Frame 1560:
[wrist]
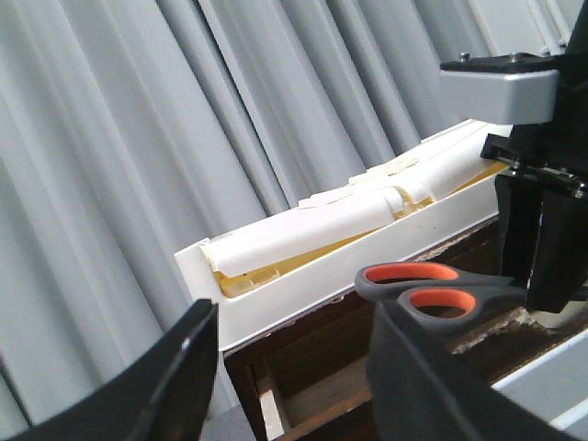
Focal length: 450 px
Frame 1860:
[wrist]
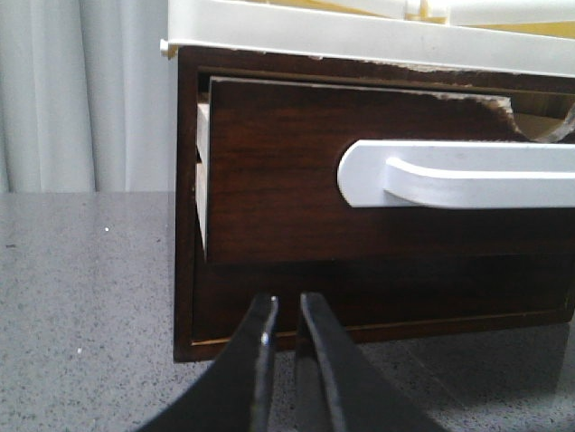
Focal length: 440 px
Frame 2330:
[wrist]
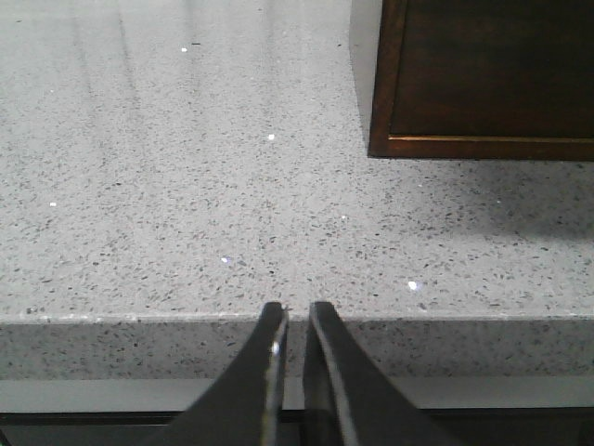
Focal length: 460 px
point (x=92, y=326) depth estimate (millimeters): 184
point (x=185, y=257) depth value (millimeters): 215
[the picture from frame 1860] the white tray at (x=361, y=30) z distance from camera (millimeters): 285
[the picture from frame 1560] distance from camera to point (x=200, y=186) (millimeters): 836
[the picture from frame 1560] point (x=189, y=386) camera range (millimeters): 86
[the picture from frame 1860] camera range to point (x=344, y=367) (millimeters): 80
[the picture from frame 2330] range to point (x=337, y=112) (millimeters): 346
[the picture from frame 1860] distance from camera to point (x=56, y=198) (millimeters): 679
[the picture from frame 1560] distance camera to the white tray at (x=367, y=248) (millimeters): 316
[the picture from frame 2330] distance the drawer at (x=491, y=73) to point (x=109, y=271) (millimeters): 217
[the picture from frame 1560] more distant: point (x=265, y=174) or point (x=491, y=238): point (x=265, y=174)
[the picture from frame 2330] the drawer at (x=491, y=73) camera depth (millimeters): 247
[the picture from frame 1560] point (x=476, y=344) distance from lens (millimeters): 208
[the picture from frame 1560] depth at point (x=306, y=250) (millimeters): 314
